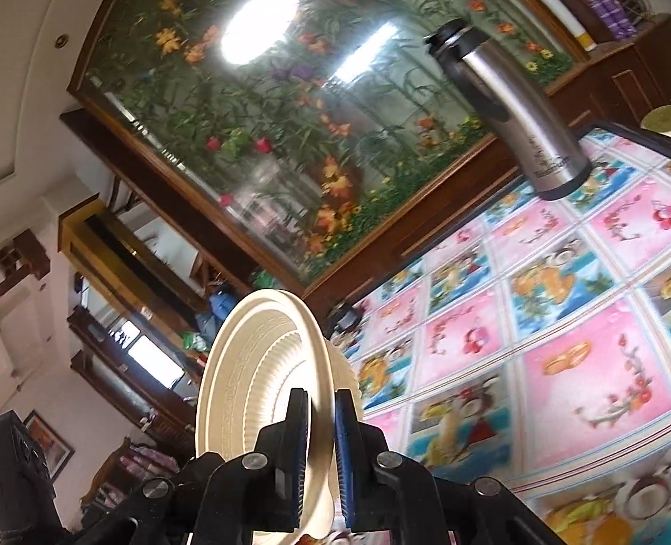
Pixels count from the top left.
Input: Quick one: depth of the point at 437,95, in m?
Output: The distance between the lens and the point at 437,95 is 1.14 m.
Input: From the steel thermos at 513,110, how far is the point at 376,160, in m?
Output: The distance of the steel thermos at 513,110 from the point at 376,160 is about 1.00 m.
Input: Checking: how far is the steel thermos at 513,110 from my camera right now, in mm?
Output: From the viewpoint of this photo, the steel thermos at 513,110 is 373 mm away.
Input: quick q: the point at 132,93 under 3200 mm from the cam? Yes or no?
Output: Yes.
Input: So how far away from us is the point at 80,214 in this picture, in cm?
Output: The point at 80,214 is at a depth of 200 cm.
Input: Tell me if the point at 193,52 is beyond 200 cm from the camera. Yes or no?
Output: No.
